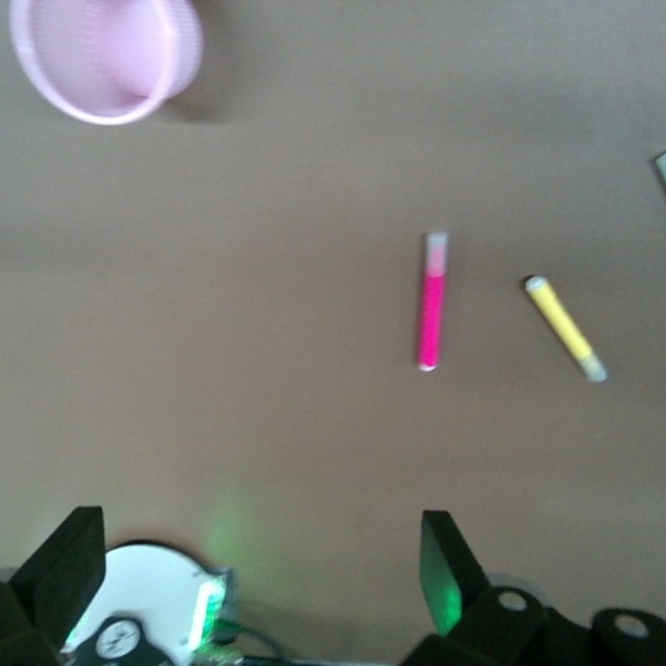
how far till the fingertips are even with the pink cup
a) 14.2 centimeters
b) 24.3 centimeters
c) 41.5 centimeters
b
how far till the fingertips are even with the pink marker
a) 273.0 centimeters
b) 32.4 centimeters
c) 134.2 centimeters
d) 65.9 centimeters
b
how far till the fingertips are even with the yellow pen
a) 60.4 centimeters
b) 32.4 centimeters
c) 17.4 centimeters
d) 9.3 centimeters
b
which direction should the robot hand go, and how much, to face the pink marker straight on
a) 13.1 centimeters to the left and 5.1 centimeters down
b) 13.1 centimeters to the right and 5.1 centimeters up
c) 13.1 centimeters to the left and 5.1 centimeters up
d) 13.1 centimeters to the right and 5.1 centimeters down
b
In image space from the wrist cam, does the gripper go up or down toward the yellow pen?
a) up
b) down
a
